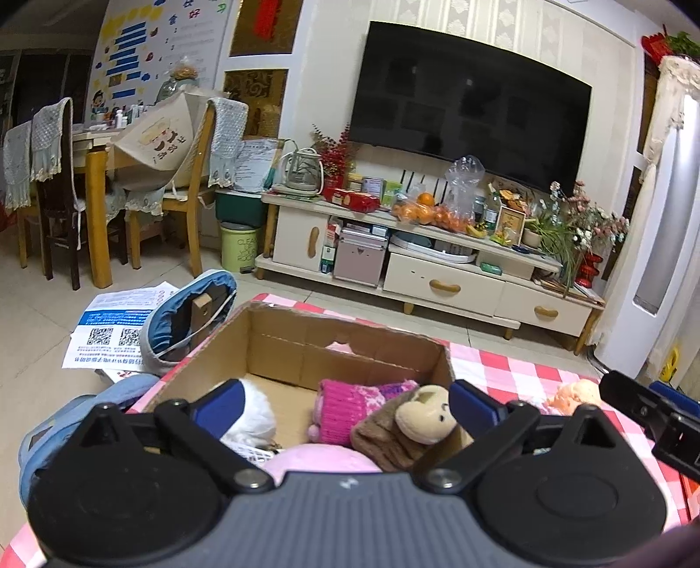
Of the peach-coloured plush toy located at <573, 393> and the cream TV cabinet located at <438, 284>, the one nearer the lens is the peach-coloured plush toy.
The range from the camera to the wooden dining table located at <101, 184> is 94 cm.
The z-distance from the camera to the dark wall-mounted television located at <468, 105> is 116 cm.
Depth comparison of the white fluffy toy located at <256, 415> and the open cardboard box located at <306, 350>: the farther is the open cardboard box.
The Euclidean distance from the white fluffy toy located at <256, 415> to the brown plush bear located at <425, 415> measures 13 cm.
